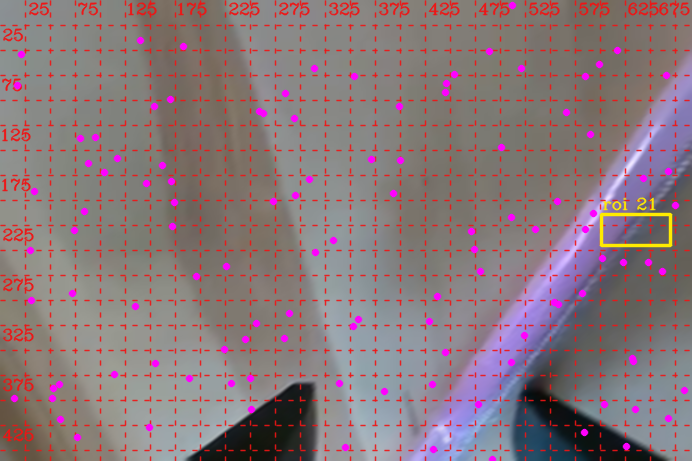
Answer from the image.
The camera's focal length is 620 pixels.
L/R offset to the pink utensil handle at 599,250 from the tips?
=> 2.3 centimetres right
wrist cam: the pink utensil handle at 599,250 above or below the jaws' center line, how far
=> 3.3 centimetres up
